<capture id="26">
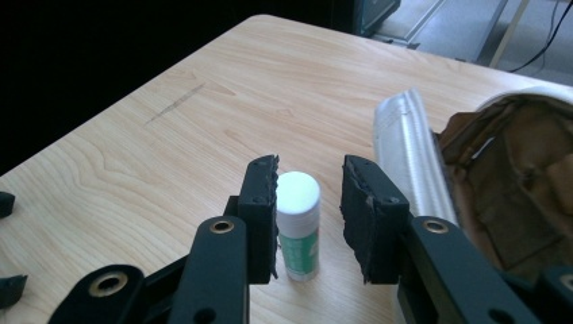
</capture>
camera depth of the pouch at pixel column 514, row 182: 181 mm
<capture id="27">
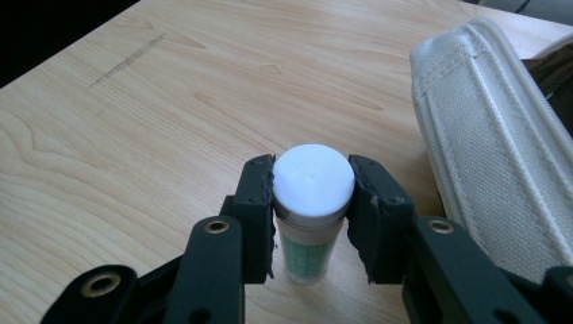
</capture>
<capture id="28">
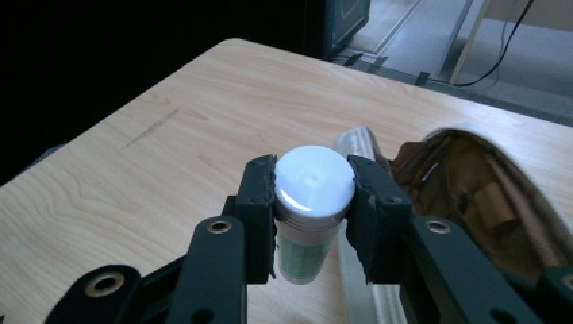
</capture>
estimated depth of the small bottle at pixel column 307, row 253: 108 mm
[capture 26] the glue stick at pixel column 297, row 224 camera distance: 145 mm
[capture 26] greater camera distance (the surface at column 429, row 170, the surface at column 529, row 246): the surface at column 529, row 246
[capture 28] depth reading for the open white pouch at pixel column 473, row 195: 194 mm
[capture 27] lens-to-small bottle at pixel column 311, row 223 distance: 85 mm
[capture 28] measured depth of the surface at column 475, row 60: 1520 mm
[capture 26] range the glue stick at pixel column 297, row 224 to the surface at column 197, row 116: 236 mm
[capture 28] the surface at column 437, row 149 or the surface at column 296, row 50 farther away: the surface at column 296, row 50
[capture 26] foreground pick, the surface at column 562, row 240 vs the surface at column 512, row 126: the surface at column 562, row 240
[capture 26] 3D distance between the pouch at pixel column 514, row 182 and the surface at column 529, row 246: 38 mm
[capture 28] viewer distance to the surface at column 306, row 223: 88 mm
